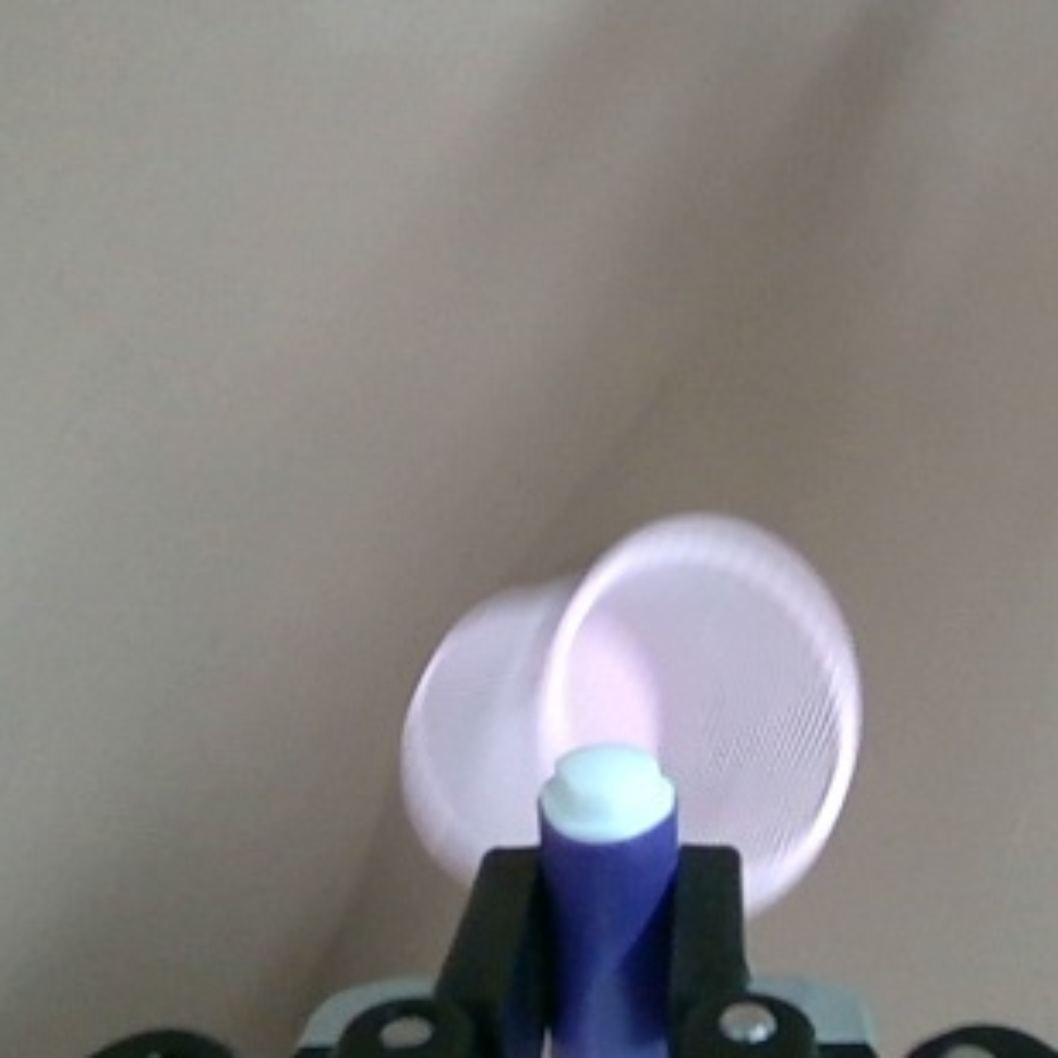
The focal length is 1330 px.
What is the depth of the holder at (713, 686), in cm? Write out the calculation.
True size ≈ 12.7 cm
Opposite edges: (423, 679), (862, 730)
Apparent size = √((862 - 423)² + (730 - 679)²) = 442 px
Distance = focal length × true size / apparent size = 1330 × 12.7 / 442 = 38.2 cm
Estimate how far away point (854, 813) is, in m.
0.456
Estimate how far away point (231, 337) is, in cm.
38.3
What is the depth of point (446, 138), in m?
0.438
